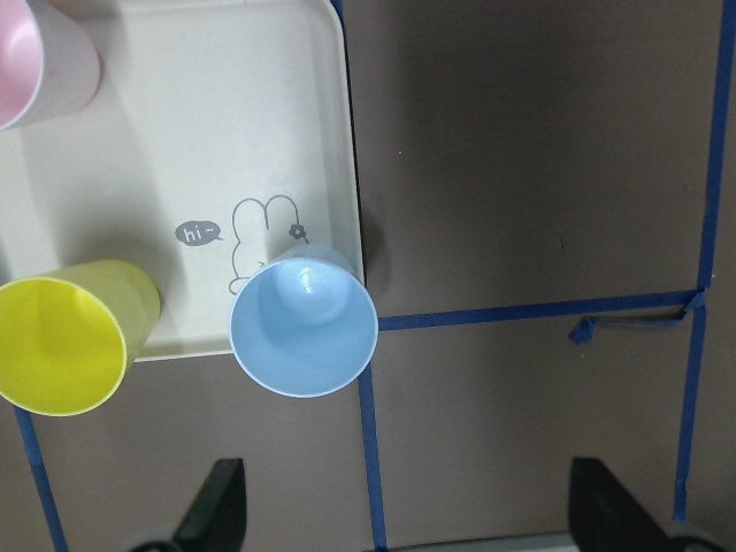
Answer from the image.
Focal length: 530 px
Relative to the gripper, how far over to the left or right is the light blue cup in inches? Use signs: + is right.
=> -2.1
Does the hand have to go higher or lower in its camera image to point at the light blue cup?
=> up
What's the remaining forward stroke to the light blue cup in inches?
=> 7.0
